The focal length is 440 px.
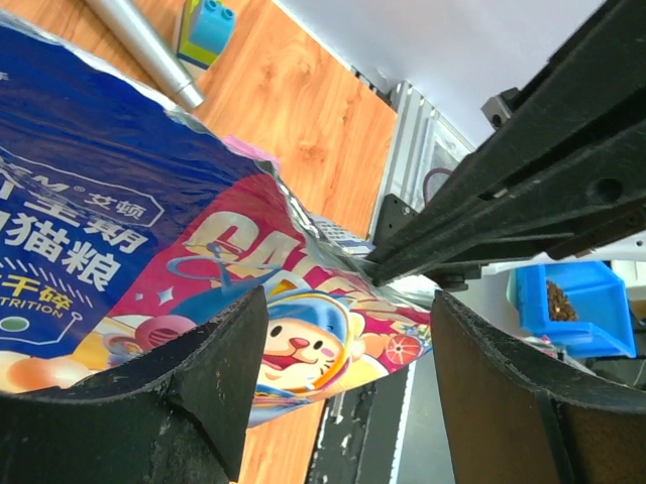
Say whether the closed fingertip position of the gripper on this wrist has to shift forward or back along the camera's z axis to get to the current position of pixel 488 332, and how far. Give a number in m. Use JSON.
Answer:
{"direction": "back", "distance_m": 0.048}

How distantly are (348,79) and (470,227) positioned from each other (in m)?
0.522

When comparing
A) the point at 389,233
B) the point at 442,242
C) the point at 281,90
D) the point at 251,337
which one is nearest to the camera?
the point at 251,337

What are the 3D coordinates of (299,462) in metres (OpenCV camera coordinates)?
(-0.024, 0.228, 0.449)

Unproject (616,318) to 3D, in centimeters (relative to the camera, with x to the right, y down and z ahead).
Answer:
(56.7, 14.7, 80.0)

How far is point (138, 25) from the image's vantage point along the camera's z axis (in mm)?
405

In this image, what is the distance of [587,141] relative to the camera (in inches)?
5.13

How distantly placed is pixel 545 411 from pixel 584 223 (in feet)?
0.387

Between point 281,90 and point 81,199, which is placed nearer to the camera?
point 81,199

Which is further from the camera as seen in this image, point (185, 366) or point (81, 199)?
point (81, 199)

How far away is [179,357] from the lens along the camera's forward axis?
88 mm

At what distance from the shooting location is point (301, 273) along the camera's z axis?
187 mm

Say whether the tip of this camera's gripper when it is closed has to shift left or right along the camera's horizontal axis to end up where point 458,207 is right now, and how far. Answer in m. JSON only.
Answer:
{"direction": "right", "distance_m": 0.037}

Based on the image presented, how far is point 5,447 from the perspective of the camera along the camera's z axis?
42 millimetres

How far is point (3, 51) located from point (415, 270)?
4.99 inches

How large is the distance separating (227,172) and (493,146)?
0.274ft

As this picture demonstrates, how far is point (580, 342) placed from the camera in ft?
2.401

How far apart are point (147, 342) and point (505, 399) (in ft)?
0.606

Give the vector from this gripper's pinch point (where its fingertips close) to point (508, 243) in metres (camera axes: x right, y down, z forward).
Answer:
(0.066, -0.018, 0.022)

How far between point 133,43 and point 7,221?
0.302m

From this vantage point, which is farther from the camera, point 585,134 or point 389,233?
point 389,233

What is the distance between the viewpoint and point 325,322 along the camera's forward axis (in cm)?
23.1

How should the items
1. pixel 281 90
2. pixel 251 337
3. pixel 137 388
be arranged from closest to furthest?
pixel 137 388 < pixel 251 337 < pixel 281 90

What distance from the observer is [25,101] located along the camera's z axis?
0.341 ft

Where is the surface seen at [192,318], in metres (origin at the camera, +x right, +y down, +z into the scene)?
(-0.059, 0.035, 0.202)

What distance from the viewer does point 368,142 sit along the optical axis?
2.011 ft

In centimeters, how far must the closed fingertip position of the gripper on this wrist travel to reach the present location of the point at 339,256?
1.4
